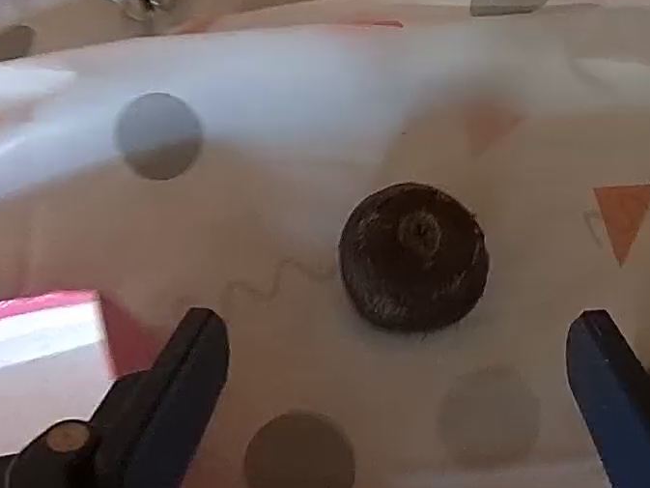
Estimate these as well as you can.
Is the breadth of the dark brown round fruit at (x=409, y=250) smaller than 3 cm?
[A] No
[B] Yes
[A]
